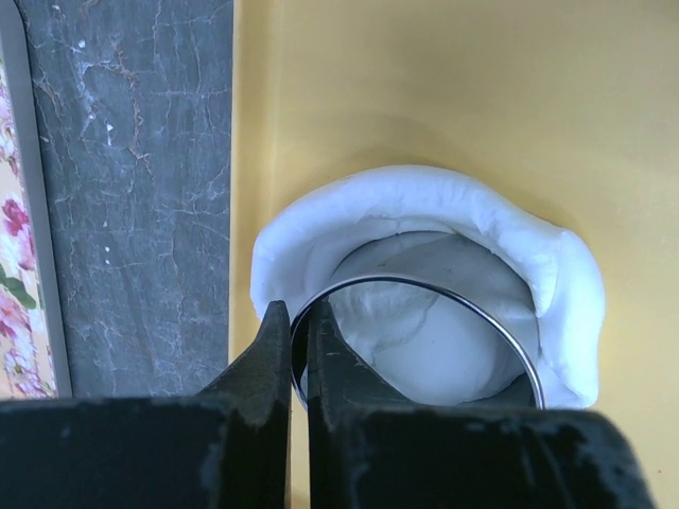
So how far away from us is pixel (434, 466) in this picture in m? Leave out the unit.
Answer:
0.031
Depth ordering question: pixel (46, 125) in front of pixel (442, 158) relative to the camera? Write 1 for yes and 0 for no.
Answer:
0
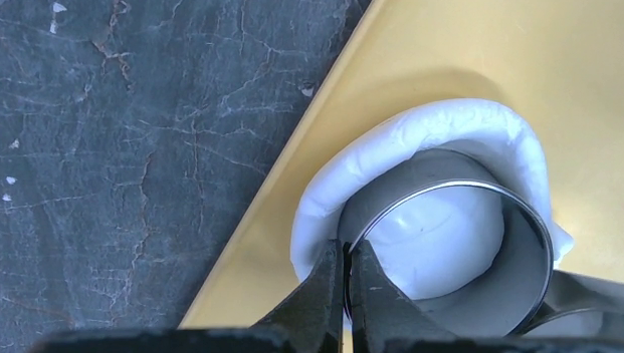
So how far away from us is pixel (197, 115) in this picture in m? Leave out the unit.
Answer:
0.147
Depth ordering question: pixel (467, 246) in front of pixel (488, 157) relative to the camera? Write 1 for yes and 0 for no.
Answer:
0
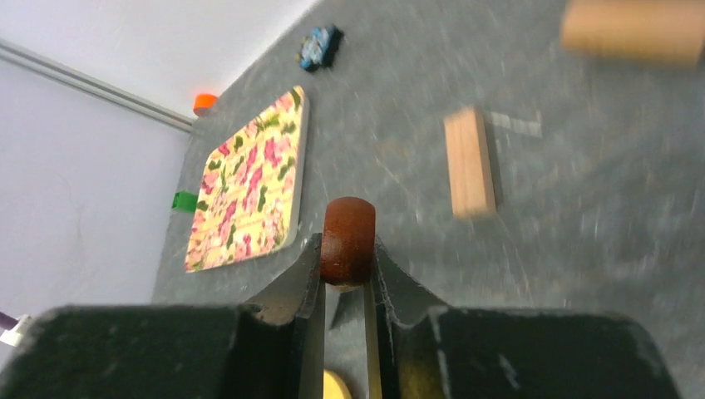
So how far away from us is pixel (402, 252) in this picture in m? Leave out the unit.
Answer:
0.277
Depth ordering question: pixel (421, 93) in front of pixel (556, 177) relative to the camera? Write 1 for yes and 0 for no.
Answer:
0
